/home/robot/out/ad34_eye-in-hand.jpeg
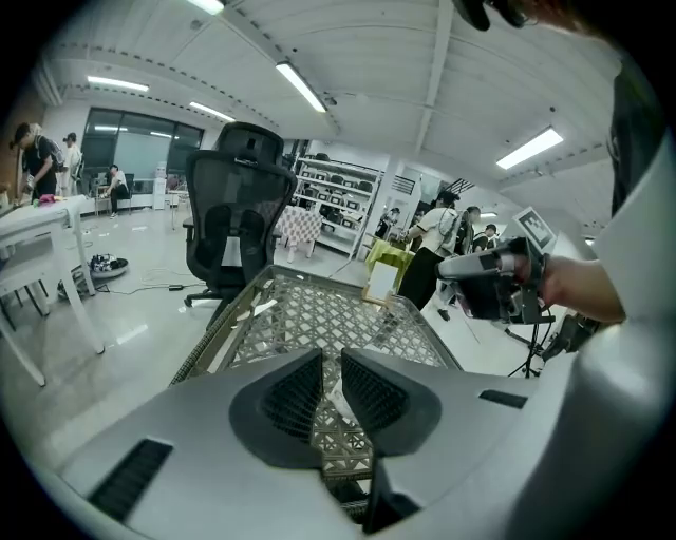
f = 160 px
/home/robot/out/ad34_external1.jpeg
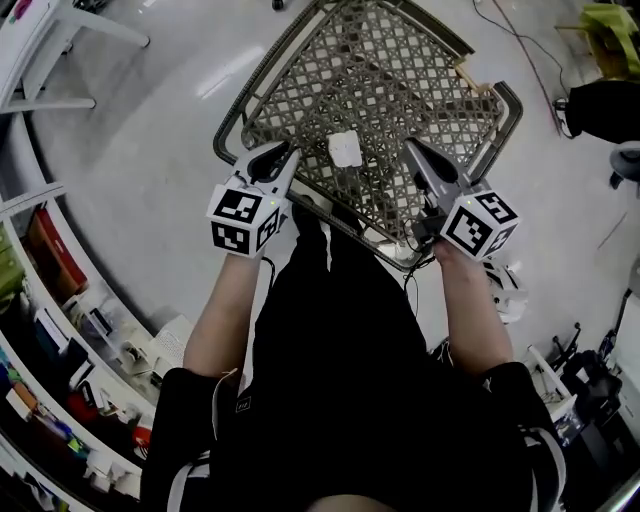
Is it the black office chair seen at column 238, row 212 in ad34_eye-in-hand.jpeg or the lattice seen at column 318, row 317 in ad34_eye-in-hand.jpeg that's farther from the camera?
The black office chair.
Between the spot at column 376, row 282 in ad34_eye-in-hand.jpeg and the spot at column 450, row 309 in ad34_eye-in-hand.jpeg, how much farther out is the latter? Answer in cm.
Roughly 200cm.
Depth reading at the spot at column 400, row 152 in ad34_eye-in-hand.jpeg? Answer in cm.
Roughly 301cm.
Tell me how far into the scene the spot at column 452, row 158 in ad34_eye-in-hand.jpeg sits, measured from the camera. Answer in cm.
Roughly 261cm.
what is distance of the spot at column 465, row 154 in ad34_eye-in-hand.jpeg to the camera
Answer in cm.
Roughly 220cm.
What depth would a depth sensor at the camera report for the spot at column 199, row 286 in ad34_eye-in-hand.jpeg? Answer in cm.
Roughly 121cm.
